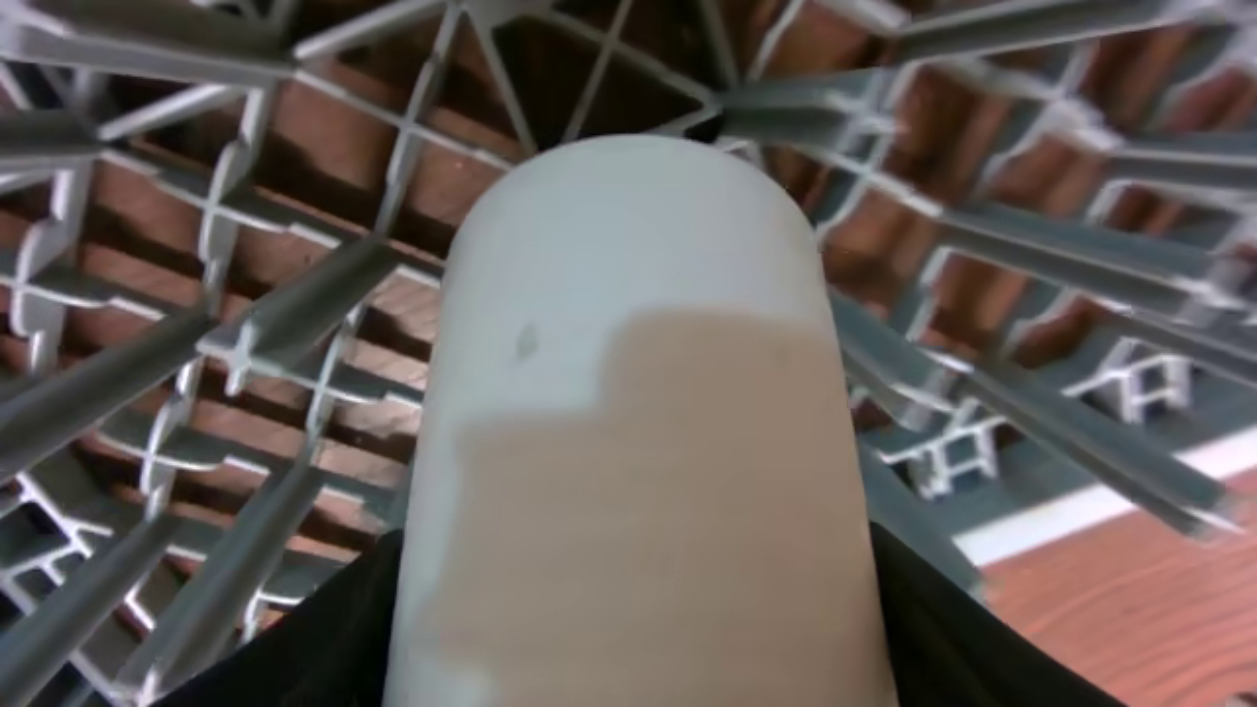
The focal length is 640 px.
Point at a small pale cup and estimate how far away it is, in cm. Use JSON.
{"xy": [629, 374], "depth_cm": 7.3}
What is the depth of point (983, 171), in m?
0.186
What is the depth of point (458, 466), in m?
0.076
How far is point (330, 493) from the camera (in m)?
0.207
